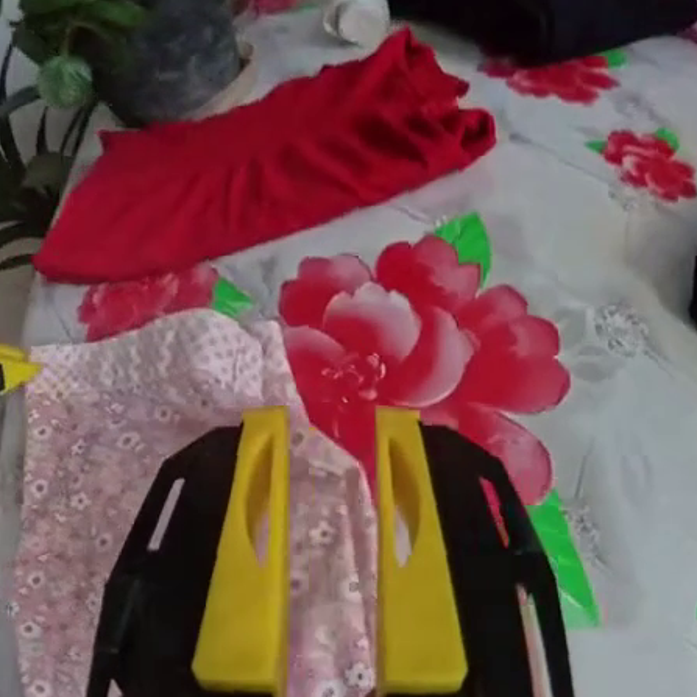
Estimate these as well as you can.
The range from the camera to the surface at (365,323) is 24.5 centimeters.
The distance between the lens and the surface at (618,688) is 13.0 centimeters.
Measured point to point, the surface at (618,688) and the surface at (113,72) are 55.0 centimeters apart.
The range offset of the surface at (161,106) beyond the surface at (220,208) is 6.4 centimeters.
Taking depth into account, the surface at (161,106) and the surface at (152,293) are 22.1 centimeters apart.
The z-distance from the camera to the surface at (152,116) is 38.0 centimeters.
